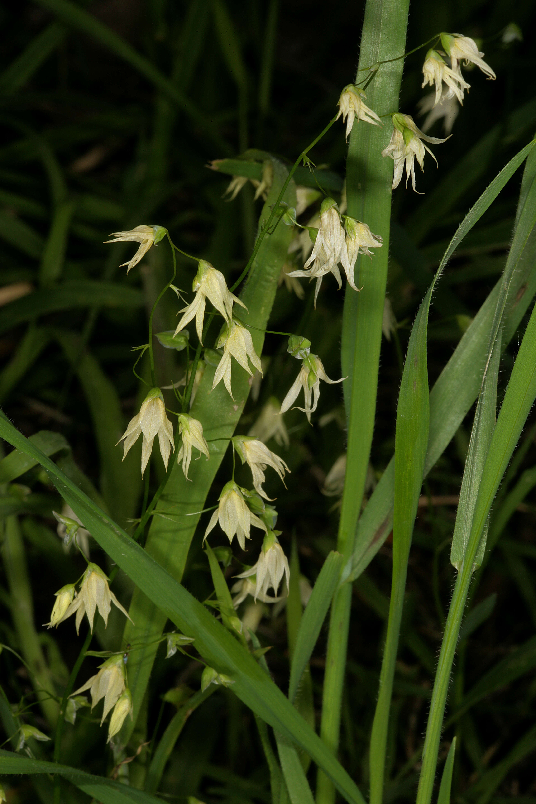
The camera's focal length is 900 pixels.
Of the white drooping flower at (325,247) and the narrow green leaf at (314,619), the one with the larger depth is the narrow green leaf.
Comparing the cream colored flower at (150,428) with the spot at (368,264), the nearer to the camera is the cream colored flower at (150,428).
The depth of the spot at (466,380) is 17.9 cm.
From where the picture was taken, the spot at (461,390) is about 18.0 cm away.
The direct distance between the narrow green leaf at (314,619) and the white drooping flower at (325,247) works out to 7.3 cm.
